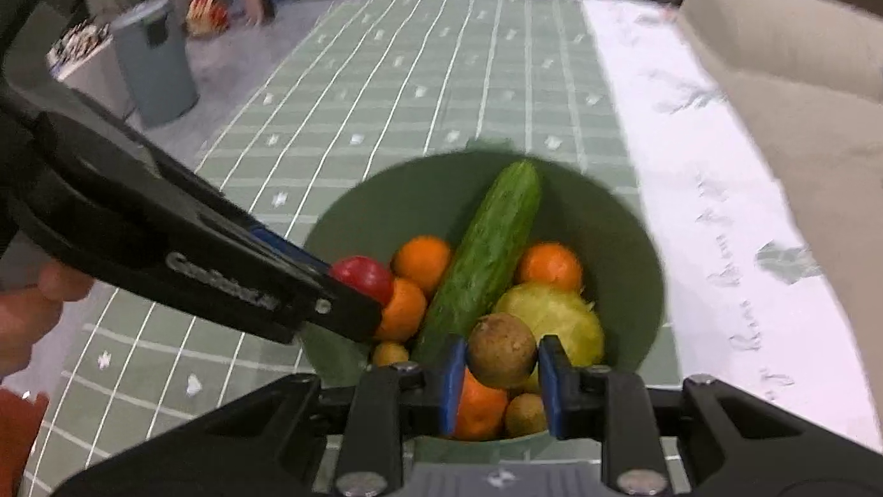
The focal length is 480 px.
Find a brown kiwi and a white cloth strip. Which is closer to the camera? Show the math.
Brown kiwi: at (502, 352), depth ≈ 13.5 cm
White cloth strip: at (695, 161), depth ≈ 44.6 cm
Depths: 13.5 < 44.6
Answer: brown kiwi
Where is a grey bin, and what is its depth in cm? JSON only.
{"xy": [153, 59], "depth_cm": 114.0}
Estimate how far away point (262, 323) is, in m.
0.112
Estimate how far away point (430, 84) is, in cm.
54.1
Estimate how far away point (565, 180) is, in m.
0.299
